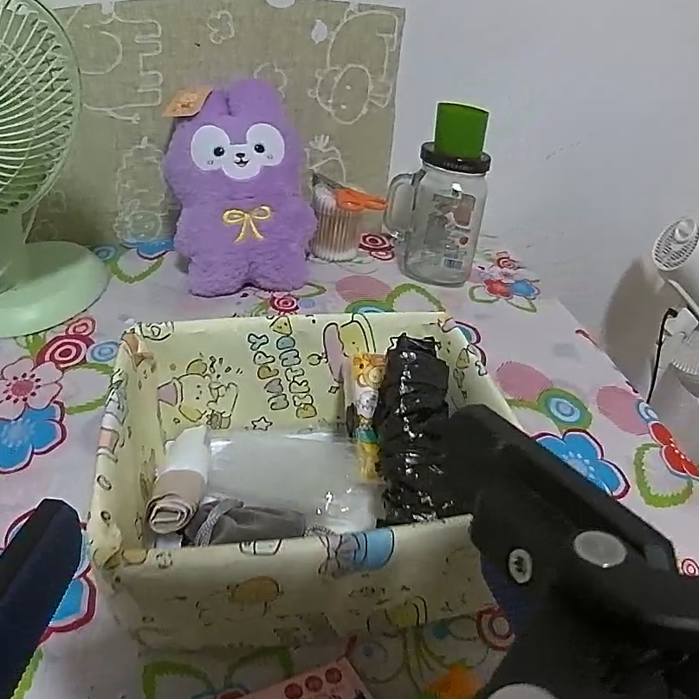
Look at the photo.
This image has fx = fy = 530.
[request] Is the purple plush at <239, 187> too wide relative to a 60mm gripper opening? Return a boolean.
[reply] true
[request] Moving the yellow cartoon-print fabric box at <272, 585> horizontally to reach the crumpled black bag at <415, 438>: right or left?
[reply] right
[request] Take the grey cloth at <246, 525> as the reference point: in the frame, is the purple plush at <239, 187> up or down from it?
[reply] up
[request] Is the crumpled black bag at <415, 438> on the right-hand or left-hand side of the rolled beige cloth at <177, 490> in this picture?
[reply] right
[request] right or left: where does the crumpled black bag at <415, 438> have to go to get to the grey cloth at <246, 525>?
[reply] left
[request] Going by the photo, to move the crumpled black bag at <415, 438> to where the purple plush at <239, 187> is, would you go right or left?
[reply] left
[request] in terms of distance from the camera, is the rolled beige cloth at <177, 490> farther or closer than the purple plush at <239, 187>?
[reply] closer
